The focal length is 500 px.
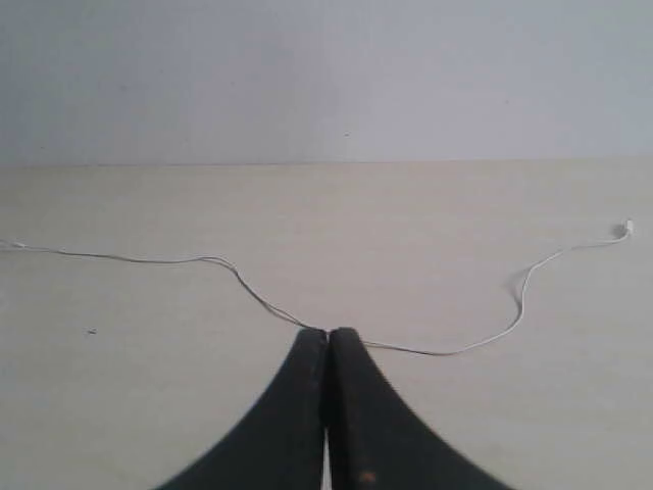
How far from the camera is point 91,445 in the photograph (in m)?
0.342

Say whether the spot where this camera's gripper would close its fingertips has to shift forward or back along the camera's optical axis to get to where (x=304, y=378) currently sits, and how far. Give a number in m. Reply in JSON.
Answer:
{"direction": "back", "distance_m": 0.029}

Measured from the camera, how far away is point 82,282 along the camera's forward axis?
518 mm

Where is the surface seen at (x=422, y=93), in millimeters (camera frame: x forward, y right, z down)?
(651, 126, -171)

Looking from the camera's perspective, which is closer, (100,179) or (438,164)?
(438,164)

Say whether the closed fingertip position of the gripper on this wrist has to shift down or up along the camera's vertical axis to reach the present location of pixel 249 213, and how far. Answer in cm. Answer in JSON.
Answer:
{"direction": "up", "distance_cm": 4.9}

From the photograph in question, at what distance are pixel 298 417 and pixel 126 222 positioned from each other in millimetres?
603

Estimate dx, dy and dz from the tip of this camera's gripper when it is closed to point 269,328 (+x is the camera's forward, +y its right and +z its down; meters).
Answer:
(0.308, -0.049, 0.053)

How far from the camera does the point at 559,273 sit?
1.489 feet

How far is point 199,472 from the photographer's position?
0.210ft

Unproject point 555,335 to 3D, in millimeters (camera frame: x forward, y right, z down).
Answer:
(388, 176, 84)

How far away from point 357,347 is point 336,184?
1.867ft

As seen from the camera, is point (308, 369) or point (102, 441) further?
point (102, 441)

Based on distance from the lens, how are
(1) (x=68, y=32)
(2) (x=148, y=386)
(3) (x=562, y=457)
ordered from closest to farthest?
(3) (x=562, y=457), (2) (x=148, y=386), (1) (x=68, y=32)

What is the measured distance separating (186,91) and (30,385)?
0.456 m

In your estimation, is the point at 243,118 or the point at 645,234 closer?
the point at 645,234

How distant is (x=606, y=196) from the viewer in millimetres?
568

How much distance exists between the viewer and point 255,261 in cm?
52.2

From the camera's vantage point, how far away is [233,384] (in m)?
0.377

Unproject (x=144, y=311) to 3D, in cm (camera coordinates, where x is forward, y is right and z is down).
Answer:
(46.5, -16.6, 7.9)

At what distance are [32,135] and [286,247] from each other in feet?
1.760

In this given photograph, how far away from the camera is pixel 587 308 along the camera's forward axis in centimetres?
41.1

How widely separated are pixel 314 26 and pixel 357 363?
23.89 inches

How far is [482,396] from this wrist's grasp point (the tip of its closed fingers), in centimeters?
26.2

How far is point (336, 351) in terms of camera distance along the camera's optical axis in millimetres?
102

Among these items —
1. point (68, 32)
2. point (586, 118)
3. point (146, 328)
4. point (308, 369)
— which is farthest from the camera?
point (68, 32)

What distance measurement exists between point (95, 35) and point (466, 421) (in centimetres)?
68.5
